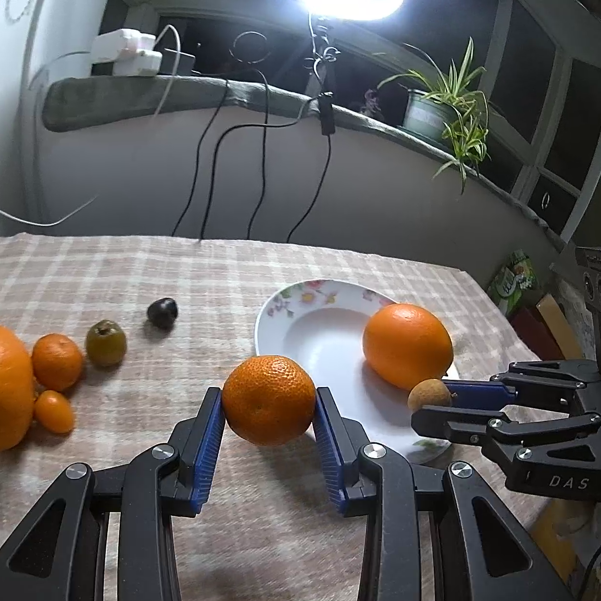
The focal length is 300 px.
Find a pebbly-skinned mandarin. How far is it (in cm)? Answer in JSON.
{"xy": [269, 399], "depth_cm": 10.2}
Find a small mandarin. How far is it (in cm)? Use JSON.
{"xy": [57, 362], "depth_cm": 15.1}
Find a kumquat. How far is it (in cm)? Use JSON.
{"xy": [55, 411], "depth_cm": 13.6}
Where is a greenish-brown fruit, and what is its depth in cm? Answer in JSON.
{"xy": [105, 343], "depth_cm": 17.8}
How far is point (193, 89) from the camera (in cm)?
31.4
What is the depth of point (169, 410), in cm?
17.8
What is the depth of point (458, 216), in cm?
55.0
